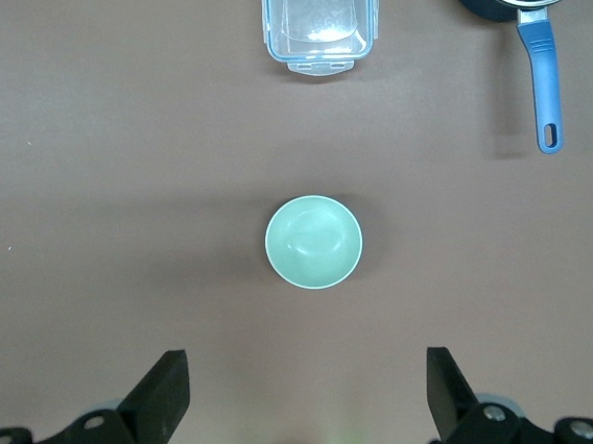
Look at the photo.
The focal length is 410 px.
**Question:** I need to know whether the green bowl near (x=314, y=236) is less than 8.4 inches from the hand's fingertips. Return JSON.
**Answer:** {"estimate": false}

